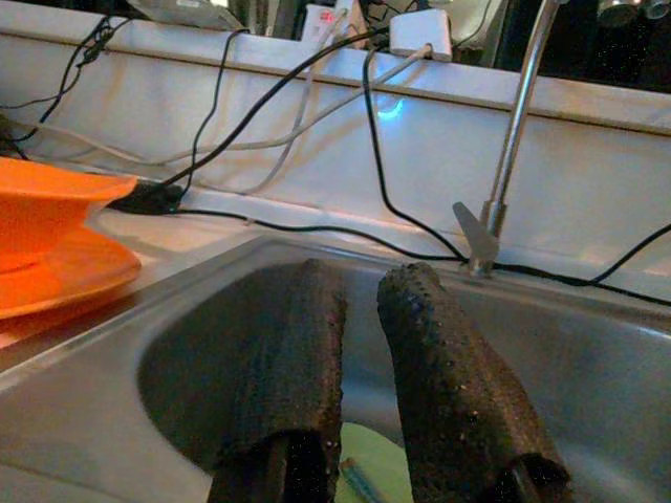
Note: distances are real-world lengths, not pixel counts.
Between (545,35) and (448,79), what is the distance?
0.352 ft

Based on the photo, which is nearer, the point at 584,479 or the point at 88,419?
the point at 88,419

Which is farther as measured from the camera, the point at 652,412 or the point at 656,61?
the point at 656,61

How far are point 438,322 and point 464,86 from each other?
483 millimetres

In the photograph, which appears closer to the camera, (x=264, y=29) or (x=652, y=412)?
(x=652, y=412)

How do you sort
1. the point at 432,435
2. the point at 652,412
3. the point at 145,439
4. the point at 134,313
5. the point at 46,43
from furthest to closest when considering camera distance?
the point at 46,43 > the point at 652,412 > the point at 134,313 > the point at 145,439 > the point at 432,435

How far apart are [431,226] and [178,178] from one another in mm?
332

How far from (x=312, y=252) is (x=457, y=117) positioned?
0.805 ft

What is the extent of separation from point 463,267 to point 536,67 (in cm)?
23.6

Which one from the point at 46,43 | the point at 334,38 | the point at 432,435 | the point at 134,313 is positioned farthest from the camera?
the point at 46,43

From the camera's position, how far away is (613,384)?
0.437 metres

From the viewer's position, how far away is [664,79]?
510mm

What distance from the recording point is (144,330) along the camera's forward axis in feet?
0.769

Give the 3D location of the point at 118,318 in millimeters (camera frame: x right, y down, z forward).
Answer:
(-123, 42, 238)

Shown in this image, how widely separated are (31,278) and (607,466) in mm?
546

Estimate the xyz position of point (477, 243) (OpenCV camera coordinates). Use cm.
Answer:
(15.7, -0.1, 46.2)

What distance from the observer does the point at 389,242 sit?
549mm

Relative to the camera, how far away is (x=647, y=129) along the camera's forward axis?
0.478 metres

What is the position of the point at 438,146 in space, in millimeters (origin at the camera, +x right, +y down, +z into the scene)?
(131, -125, 528)

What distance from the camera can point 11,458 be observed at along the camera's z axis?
0.130 m

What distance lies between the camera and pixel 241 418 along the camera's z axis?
0.061m

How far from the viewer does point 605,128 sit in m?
0.500

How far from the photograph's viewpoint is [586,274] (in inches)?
20.87
